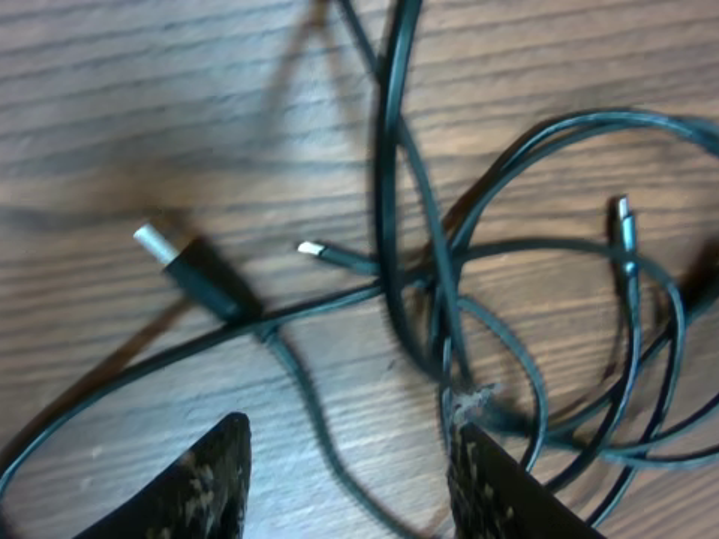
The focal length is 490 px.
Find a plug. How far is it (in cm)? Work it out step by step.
Position in the image: (211, 283)
Edge pixels: (154, 223), (246, 321)
Apparent span = sqrt((246 - 154)^2 + (321 - 223)^2) = 134 px
Physical span: about 4.0 cm
Distance from the camera = focal length * physical span / apparent span = 490 * 4.0 / 134 = 14.6 cm
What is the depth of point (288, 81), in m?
0.143
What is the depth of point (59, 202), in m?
0.132
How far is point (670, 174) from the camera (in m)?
0.193
